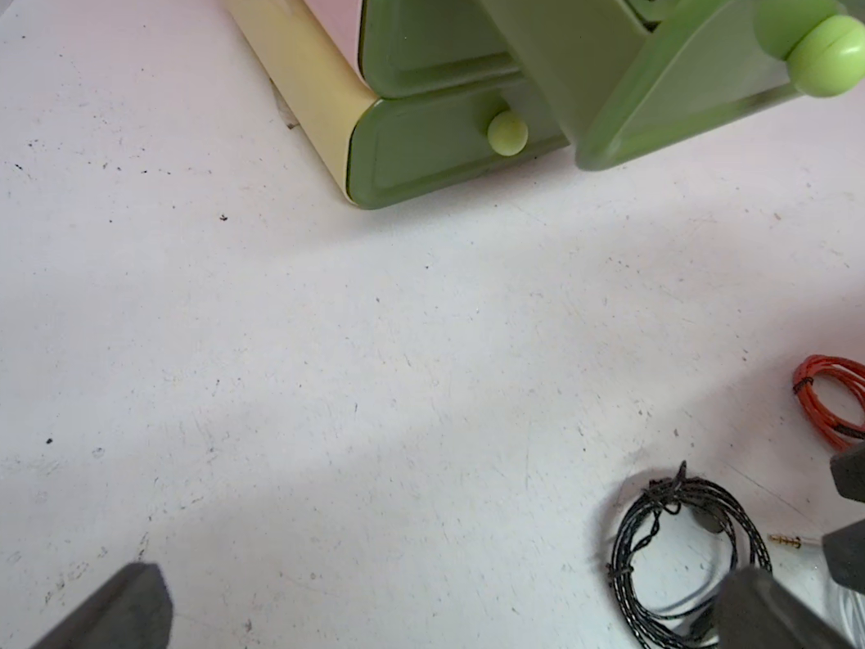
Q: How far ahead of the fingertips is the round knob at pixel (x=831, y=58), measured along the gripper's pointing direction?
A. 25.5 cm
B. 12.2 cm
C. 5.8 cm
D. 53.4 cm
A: B.
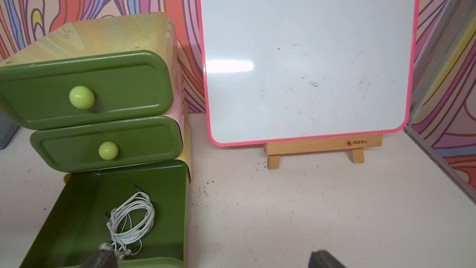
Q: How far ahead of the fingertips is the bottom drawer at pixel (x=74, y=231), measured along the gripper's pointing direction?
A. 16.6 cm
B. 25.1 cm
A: A.
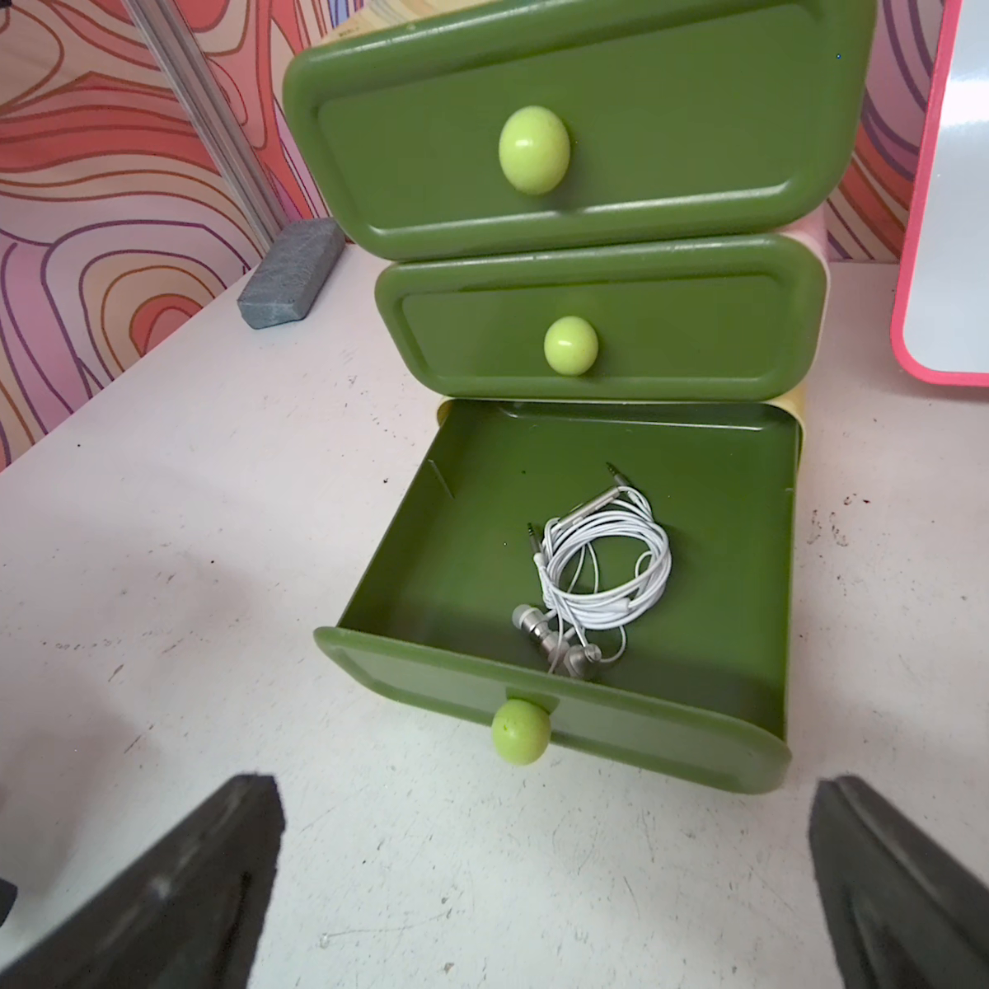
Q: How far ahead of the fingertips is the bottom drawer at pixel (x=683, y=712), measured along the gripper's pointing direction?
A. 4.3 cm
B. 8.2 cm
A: B.
